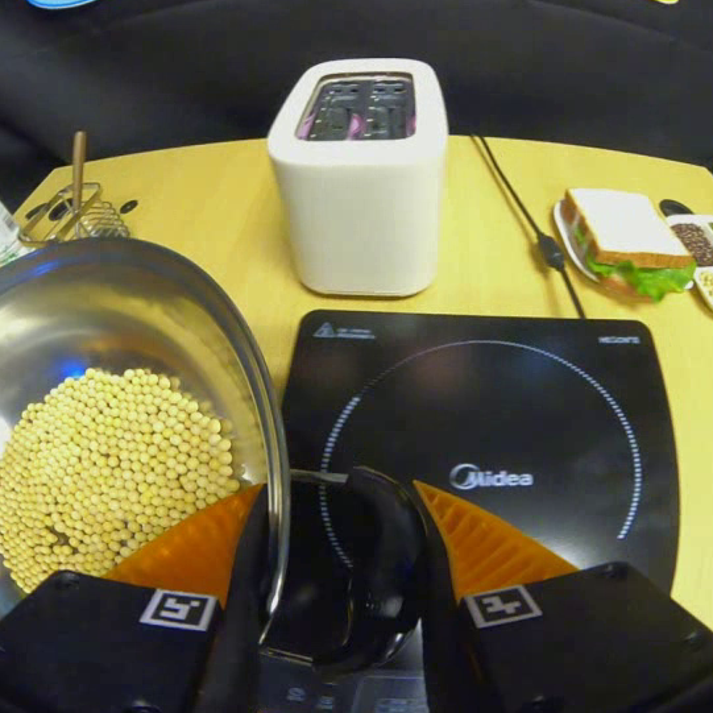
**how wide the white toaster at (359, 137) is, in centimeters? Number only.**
11.7

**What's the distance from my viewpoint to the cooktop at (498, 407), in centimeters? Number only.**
25.8

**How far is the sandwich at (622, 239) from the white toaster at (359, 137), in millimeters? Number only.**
275

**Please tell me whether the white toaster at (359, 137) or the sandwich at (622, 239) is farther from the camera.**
sandwich

